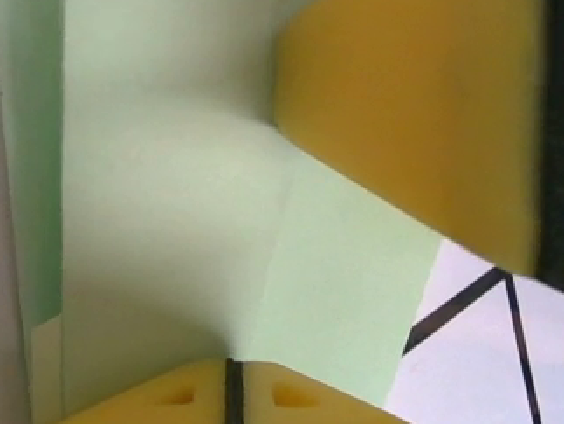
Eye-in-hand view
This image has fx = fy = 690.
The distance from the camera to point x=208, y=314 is 94 millimetres.
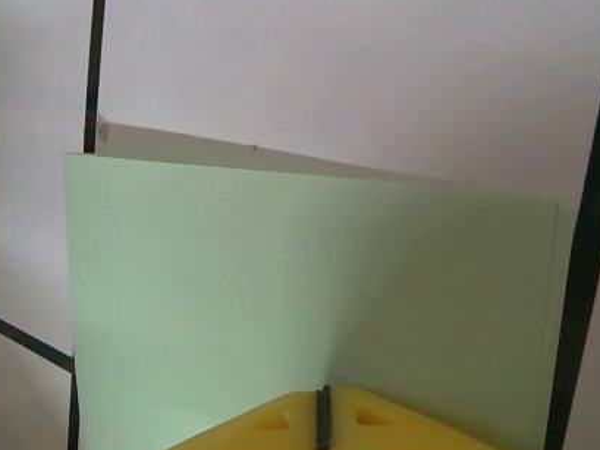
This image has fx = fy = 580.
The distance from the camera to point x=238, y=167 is 103 millimetres.
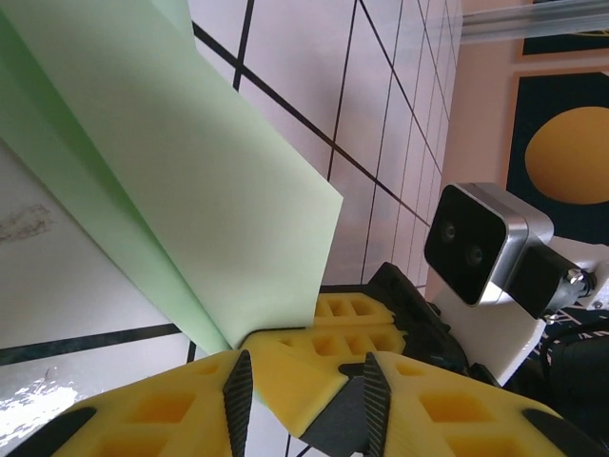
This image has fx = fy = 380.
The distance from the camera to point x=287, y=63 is 176 millimetres.
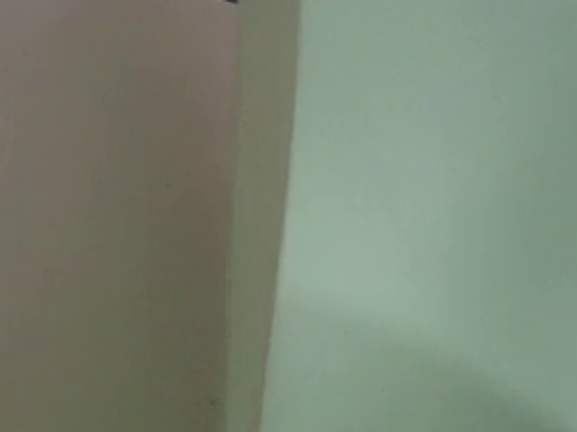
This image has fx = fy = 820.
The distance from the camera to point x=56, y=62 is 114 millimetres.
